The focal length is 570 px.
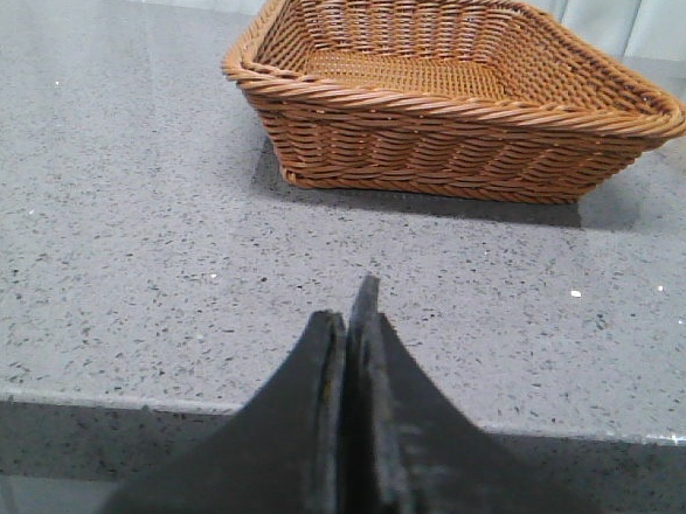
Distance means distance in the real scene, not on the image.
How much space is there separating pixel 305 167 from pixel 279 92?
0.184 feet

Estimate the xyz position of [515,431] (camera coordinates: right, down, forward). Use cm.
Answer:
(5.6, 5.7, 19.0)

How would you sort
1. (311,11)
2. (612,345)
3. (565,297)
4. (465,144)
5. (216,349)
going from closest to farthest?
1. (216,349)
2. (612,345)
3. (565,297)
4. (465,144)
5. (311,11)

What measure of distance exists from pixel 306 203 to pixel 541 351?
14.2 cm

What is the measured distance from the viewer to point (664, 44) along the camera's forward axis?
0.735 meters

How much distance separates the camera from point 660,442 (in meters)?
0.193

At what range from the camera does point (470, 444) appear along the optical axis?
0.235 ft

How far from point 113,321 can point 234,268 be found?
54mm

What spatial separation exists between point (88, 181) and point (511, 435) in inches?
9.45

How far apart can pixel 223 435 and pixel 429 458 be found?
0.025 metres

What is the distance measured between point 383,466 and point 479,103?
9.04 inches

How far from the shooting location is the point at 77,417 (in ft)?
0.614

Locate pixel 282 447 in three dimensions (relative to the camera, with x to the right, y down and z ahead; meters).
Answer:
(-0.007, 0.022, 0.069)

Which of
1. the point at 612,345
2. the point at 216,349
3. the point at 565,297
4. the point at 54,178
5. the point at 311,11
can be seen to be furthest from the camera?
the point at 311,11

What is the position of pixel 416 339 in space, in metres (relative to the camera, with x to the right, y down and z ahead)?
(0.028, 0.032, 0.222)

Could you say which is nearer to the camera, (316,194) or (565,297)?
(565,297)

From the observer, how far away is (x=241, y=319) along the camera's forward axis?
0.731 feet

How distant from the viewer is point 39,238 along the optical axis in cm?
25.6

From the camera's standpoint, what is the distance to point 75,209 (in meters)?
0.278

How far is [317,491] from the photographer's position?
0.061 meters

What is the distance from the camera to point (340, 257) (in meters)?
0.265

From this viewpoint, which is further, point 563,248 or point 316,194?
point 316,194

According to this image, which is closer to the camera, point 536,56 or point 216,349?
point 216,349
